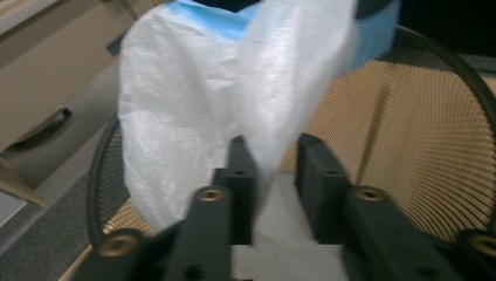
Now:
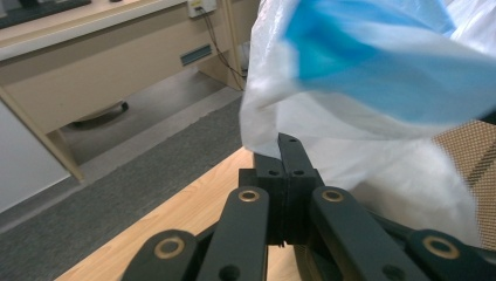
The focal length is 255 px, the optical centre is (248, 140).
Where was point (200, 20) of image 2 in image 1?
[113, 1]
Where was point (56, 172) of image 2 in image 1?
[9, 205]
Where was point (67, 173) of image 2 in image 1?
[22, 202]
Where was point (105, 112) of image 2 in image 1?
[47, 125]
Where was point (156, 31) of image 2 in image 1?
[65, 24]
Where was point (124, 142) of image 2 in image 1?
[77, 151]
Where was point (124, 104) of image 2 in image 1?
[65, 111]
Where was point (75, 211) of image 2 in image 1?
[45, 236]
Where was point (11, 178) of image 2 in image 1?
out of view
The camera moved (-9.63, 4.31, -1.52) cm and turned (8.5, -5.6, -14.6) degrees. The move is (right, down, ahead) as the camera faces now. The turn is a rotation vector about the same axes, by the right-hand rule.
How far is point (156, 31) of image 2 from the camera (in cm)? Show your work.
In image 1: (65, 24)
Lens distortion: small
Corrected for the turn = (65, 24) rotated by (-8.5, 5.6, 14.6) degrees = (136, 38)
Disparity in x = 136 - 156 = -20 px
Pixels from centre = 136 - 248 = -112 px
Depth = (focal length × move right - pixels from centre × move ahead) / disparity = (255 × (-9.63) - (-112) × (-1.52)) / (-20) = (-2455.65 - 170.24) / (-20) = -2625.89 / (-20) = 131.3 cm
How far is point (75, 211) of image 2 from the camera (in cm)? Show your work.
In image 1: (45, 236)
Lens distortion: small
Corrected for the turn = (45, 236) rotated by (-8.5, 5.6, 14.6) degrees = (52, 221)
Disparity in x = 52 - 75 = -23 px
Pixels from centre = 52 - 248 = -196 px
Depth = (focal length × move right - pixels from centre × move ahead) / disparity = (255 × (-9.63) - (-196) × (-1.52)) / (-23) = (-2455.65 - 297.92) / (-23) = -2753.57 / (-23) = 119.7 cm
